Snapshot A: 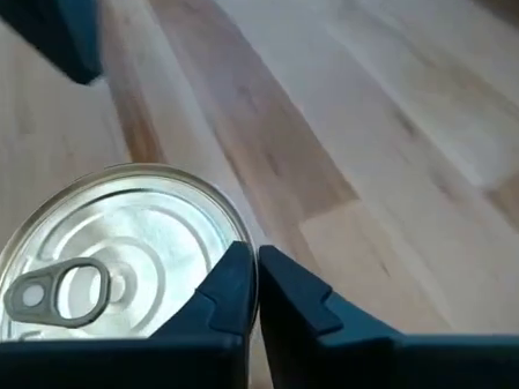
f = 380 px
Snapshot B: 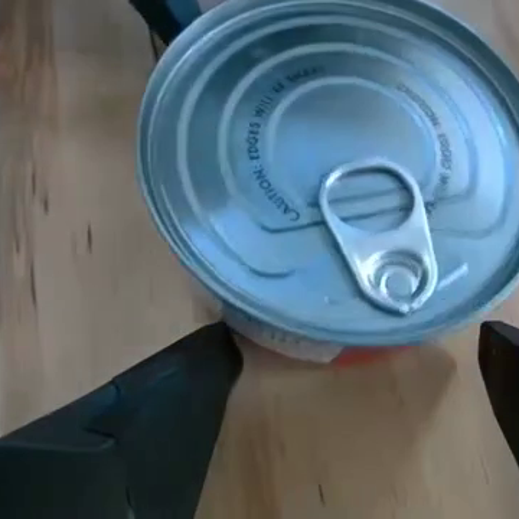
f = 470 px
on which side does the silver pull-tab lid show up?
right
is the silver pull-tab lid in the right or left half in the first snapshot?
left
